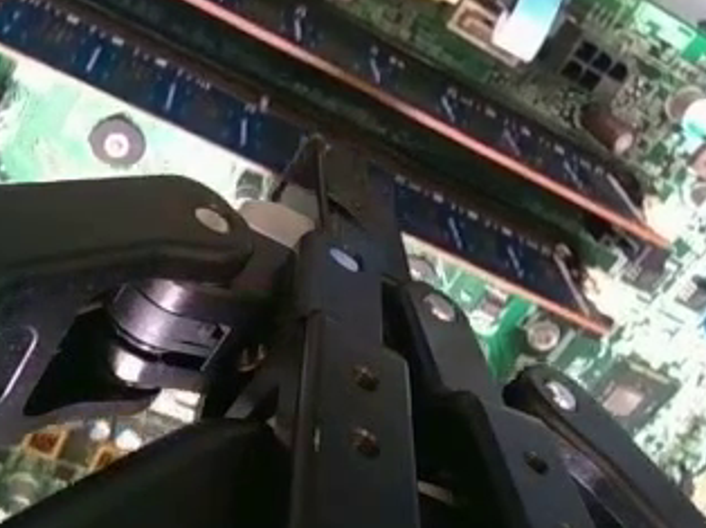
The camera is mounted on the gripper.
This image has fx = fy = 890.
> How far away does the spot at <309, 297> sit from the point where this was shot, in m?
0.109 m
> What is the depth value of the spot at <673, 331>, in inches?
9.1 in
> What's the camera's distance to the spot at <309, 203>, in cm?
14.0 cm
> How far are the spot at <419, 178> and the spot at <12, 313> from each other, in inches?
4.5 in
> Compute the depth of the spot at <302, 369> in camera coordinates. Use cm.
9.0 cm
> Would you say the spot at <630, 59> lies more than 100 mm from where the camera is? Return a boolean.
true
